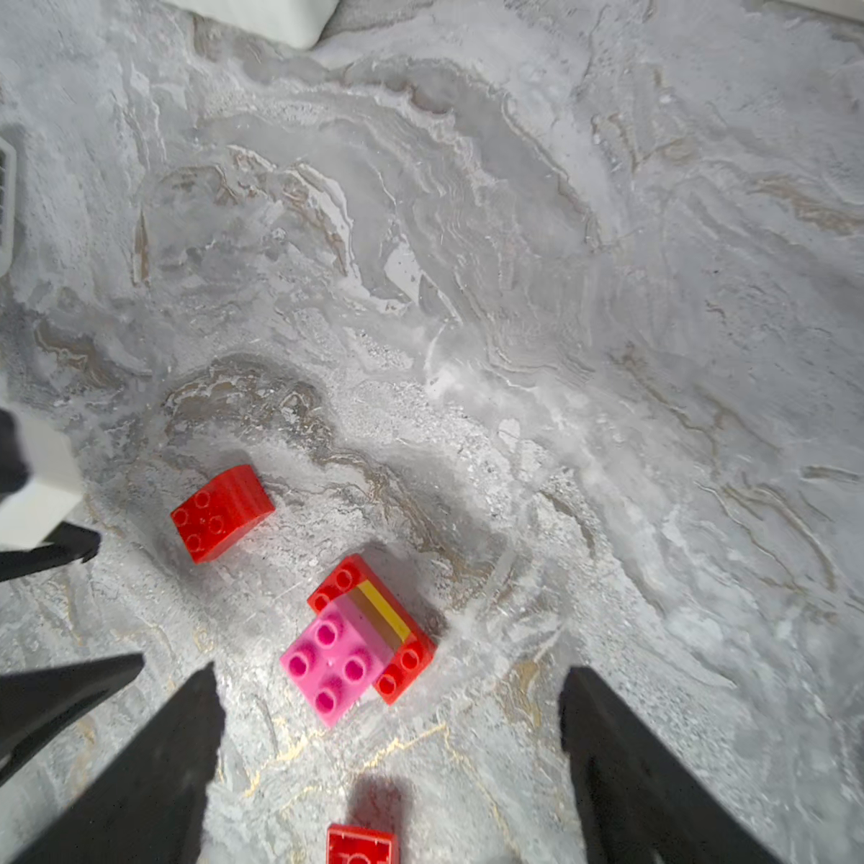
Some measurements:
Would a person facing the camera need to reach to their left to get the red lego brick at (x=232, y=505)? no
Would telling the robot to swing its gripper rightward in the camera frame send it away from it or toward it, with respect to the red lego brick at (x=232, y=505)? away from it
Scanning the photo from top to bottom, which of the pink brick at (x=338, y=658) or the red lego brick at (x=232, y=505) would you reach last? the pink brick
